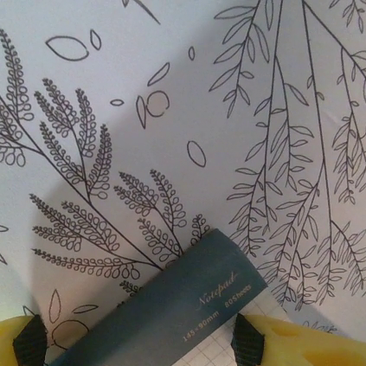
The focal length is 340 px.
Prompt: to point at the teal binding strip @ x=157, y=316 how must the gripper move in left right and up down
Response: I'd say 0.4 centimeters to the right and 0.9 centimeters up.

